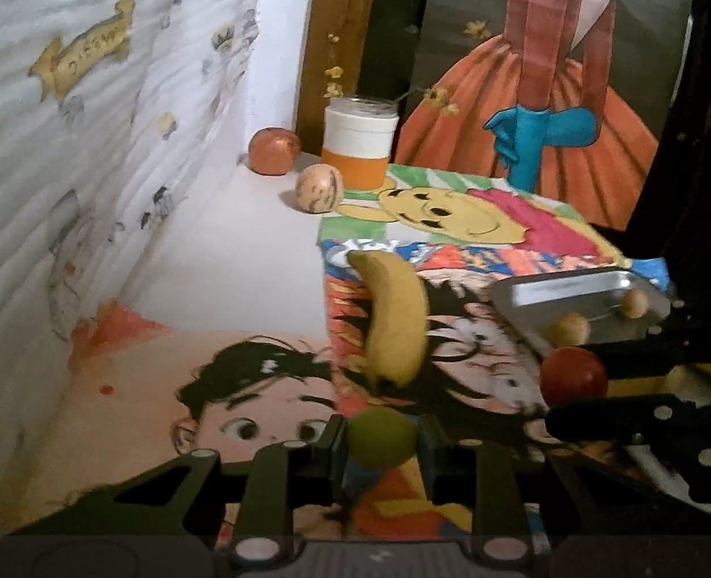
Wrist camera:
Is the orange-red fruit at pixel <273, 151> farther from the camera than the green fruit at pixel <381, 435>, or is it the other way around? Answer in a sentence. Of the orange-red fruit at pixel <273, 151> and the green fruit at pixel <381, 435>, the more distant from the viewpoint is the orange-red fruit.
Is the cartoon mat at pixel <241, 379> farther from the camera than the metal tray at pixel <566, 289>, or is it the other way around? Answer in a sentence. Of the cartoon mat at pixel <241, 379> and the metal tray at pixel <566, 289>, the more distant from the viewpoint is the metal tray.
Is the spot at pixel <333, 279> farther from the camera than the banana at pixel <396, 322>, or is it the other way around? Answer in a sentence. Of the spot at pixel <333, 279> and the banana at pixel <396, 322>, the more distant from the viewpoint is the spot at pixel <333, 279>.
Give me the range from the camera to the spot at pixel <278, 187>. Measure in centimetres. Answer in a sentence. Looking through the camera, the spot at pixel <278, 187> is about 47.7cm away.
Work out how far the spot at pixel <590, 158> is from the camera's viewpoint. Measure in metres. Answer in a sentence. In this image, the depth of the spot at pixel <590, 158> is roughly 0.795m.
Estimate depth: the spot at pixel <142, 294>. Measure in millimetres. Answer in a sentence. Relative to the camera, the spot at pixel <142, 294> sits at a depth of 258mm.
